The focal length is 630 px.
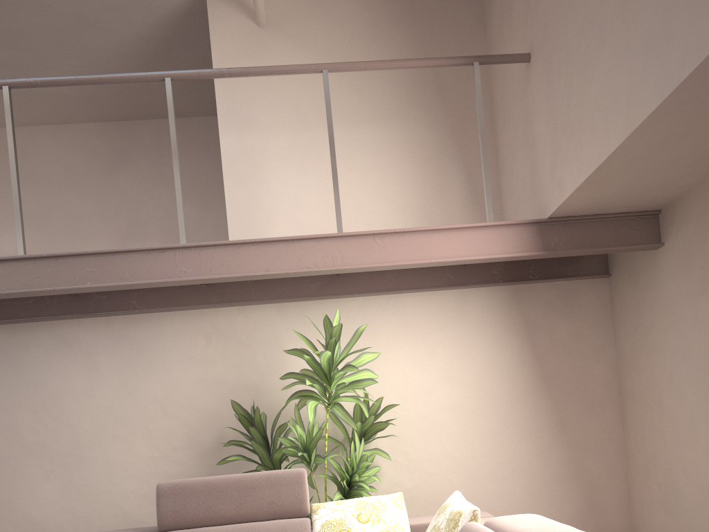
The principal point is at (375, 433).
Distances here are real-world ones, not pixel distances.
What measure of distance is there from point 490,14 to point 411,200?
1.34 m

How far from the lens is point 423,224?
439 centimetres

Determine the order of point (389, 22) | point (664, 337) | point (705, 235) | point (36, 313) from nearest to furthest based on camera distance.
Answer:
point (705, 235), point (664, 337), point (36, 313), point (389, 22)

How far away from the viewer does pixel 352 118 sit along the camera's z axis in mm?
4366

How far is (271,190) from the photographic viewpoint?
170 inches

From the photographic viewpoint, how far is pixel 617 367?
14.4 ft

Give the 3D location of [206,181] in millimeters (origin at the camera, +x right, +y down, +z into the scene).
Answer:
(-1613, -2402, 5986)

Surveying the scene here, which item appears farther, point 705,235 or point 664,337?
point 664,337

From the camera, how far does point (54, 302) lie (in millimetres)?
4102

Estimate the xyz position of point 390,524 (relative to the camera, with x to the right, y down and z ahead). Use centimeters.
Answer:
(7, 46, 320)

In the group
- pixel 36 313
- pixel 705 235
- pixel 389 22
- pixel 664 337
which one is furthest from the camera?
pixel 389 22

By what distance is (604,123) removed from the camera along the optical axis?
2.83 m

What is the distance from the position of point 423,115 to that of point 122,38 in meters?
2.41

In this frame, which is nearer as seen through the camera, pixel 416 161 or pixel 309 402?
pixel 309 402

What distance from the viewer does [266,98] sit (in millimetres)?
4321

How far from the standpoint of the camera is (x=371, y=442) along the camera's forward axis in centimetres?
426

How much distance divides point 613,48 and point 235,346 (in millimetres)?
2694

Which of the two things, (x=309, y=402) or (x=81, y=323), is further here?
(x=81, y=323)

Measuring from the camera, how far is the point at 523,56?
11.9 feet

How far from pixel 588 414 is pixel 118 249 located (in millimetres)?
3160

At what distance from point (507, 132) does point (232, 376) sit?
2.44 meters

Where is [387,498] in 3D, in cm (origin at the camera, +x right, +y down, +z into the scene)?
(6, 34, 332)

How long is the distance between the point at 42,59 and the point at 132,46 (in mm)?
732
